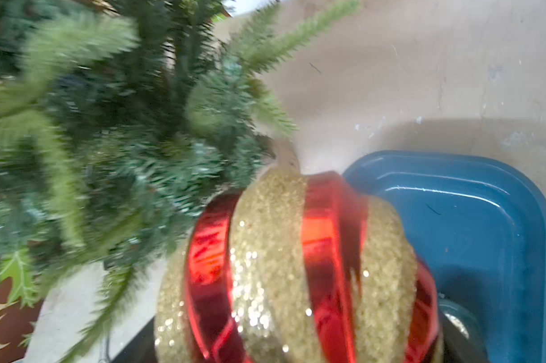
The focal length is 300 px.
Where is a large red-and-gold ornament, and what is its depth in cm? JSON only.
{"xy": [297, 320], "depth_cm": 5.7}
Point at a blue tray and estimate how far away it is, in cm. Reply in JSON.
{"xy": [476, 216], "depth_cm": 27.8}
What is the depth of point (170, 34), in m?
0.21
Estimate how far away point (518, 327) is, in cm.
23.6
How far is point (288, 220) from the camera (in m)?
0.07
